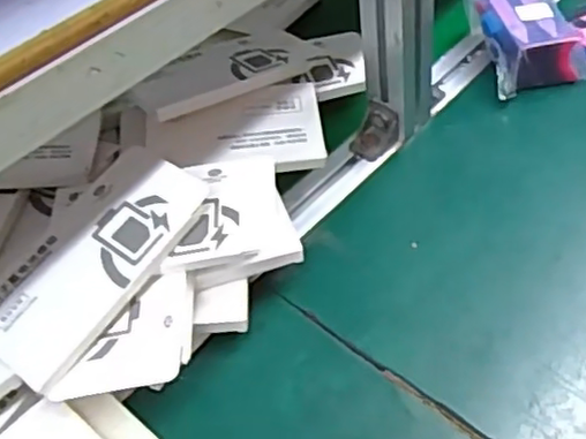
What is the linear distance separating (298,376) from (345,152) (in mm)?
206

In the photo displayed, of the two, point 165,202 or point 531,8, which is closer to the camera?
point 165,202

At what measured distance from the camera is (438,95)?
0.642 meters

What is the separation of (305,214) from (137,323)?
163 millimetres

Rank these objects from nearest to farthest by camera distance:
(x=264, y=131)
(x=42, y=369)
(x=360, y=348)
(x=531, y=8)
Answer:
(x=42, y=369) < (x=360, y=348) < (x=264, y=131) < (x=531, y=8)

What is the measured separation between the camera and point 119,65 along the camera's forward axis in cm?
39.7

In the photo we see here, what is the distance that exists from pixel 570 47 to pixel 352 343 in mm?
329

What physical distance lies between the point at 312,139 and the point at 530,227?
7.05 inches

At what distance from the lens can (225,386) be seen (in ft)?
1.582

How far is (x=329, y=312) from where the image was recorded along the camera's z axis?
51.2 centimetres

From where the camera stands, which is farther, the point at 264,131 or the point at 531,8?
the point at 531,8

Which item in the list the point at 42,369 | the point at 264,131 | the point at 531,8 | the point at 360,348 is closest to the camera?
the point at 42,369

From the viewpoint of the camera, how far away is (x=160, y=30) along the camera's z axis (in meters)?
0.407

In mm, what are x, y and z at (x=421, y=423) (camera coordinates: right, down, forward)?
(80, 125, 457)

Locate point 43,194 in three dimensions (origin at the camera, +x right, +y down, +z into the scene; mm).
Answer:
(-180, -19, 542)

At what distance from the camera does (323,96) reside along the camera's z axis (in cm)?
60.1

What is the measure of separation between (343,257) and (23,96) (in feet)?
0.849

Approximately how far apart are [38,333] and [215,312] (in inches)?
4.22

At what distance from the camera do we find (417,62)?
56.0 centimetres

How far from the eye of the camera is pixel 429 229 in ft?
1.818

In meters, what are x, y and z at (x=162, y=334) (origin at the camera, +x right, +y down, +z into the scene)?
(-0.078, 0.069, 0.453)

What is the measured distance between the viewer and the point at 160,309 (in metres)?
0.464

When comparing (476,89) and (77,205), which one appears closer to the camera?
(77,205)
